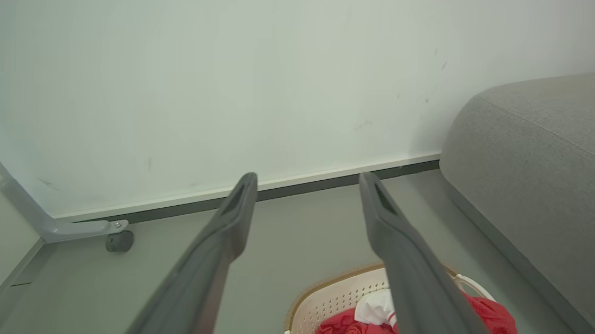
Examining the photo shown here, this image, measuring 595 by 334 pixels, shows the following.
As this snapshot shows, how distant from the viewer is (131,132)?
23.38 inches

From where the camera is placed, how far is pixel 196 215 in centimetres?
73.1

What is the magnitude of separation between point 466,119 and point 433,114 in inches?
6.53

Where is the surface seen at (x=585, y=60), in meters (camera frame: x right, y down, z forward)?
(0.882, -0.328, 0.700)

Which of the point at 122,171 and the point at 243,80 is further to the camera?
the point at 122,171

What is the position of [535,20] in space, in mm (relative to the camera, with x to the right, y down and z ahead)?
(619, -383, 613)

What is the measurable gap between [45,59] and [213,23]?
1.096ft

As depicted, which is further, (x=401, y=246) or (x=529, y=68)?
(x=529, y=68)

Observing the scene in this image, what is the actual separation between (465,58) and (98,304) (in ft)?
3.432

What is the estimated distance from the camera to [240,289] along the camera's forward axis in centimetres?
55.2

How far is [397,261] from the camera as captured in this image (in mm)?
75

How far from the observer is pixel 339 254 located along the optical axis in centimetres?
60.5

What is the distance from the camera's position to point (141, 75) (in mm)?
537

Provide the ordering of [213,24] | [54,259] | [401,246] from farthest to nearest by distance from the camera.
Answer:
[54,259] → [213,24] → [401,246]

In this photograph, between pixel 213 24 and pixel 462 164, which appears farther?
pixel 462 164

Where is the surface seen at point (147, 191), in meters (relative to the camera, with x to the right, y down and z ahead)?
(-0.395, 0.065, 0.682)

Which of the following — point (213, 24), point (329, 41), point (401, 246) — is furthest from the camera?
point (329, 41)

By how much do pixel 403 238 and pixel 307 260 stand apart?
55.7 centimetres

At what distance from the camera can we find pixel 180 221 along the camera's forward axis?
28.17 inches

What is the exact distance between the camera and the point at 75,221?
0.672 m

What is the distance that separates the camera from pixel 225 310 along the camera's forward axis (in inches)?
20.29

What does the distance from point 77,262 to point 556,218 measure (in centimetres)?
101.3

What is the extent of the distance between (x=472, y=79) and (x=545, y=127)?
319 millimetres
